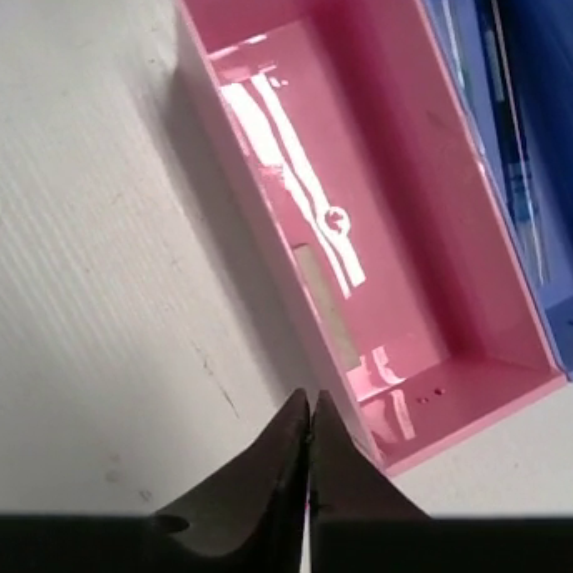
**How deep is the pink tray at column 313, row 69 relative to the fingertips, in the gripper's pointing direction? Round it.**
Around 17 cm forward.

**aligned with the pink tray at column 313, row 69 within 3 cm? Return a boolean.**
True

